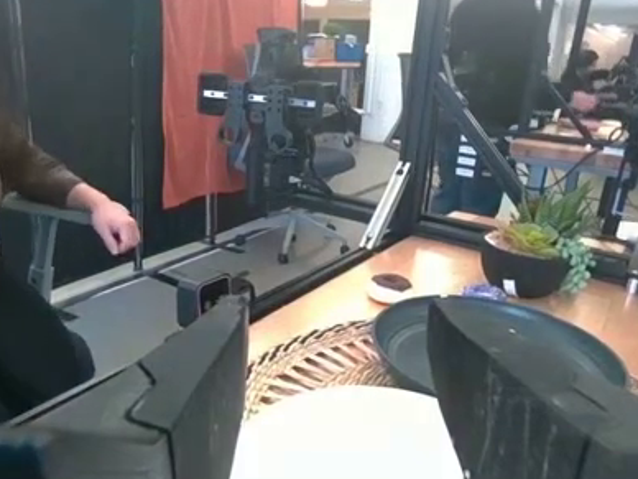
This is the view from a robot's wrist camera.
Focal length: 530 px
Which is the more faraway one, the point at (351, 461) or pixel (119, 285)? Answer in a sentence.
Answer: Pixel (119, 285) is the more distant one.
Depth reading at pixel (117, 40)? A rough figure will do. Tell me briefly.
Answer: Maybe 2.27 meters.
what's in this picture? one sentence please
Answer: a robot gripper's view of a wooden table with a dark round dish, a woven mat and a potted succulent, with someone's arm and an office chair off to the left.
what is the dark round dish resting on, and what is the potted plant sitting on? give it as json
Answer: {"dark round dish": "on the woven mat", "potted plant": "on the wooden table"}
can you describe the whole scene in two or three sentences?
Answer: two dark gripper fingers reach over a wooden table that holds a dark round dish, a woven mat, a white object, a donut-like item and a plant in a black pot. to the left, a person's arm rests on a chair's armrest, with an orange-red curtain and an office chair further back. more people and tables can be seen in the background behind a black frame.
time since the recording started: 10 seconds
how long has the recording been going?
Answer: 10 seconds
